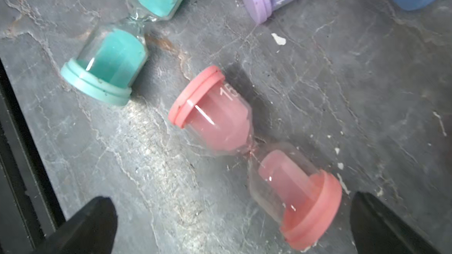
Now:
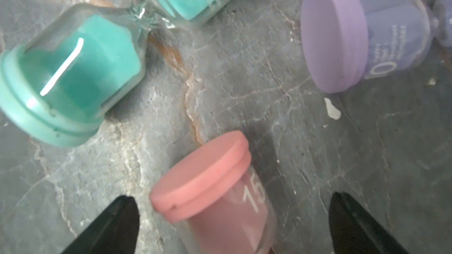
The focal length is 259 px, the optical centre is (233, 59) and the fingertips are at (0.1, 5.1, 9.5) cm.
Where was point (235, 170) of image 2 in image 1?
[211, 78]
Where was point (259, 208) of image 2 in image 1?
[233, 99]
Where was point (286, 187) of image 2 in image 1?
[264, 100]
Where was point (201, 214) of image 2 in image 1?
[197, 111]
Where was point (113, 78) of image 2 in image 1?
[128, 61]
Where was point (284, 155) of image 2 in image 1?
[256, 80]
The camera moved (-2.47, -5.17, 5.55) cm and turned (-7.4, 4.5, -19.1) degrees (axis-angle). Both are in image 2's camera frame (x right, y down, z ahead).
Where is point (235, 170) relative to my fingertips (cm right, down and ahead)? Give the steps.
Match in image 1: (211, 78)
Lens distortion: small
With the camera's turn undone = (211, 78) rotated by (7.4, -4.5, 19.1) degrees = (191, 33)
Shift in y = 33 − 170 = -137 px
Pixels from centre = 33 − 59 = -26 px
Depth = (focal length × move down − pixels from centre × move ahead) / shift = (259 × (-5.17) − (-26) × 5.55) / (-137) = (-1339.03 − (-144.3)) / (-137) = -1194.73 / (-137) = 8.7 cm
Right of the camera ≈ 0.1 cm
Down from the camera ≈ 3.5 cm
From the fingertips = (right, down, depth) − fingertips = (0.1, 3.5, 8.7) − (0.1, 5.1, 9.5) = (0.0, -1.6, -0.8) cm
Is that point where the fingertips would close? maybe
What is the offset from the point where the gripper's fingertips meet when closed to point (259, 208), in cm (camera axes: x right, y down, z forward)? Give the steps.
Match in image 1: (233, 99)
Lens distortion: small
With the camera's turn undone = (233, 99) rotated by (7.4, -4.5, 19.1) degrees = (206, 60)
Shift in y = 60 − 208 = -148 px
Pixels from centre = 60 − 59 = 1 px
Depth = (focal length × move down − pixels from centre × move ahead) / shift = (259 × (-5.17) − 1 × 5.55) / (-148) = (-1339.03 − 5.55) / (-148) = -1344.58 / (-148) = 9.1 cm
Right of the camera ≈ 0.9 cm
Down from the camera ≈ 4.9 cm
From the fingertips = (right, down, depth) − fingertips = (0.9, 4.9, 9.1) − (0.1, 5.1, 9.5) = (0.8, -0.2, -0.4) cm
Is that point where the fingertips would close? yes
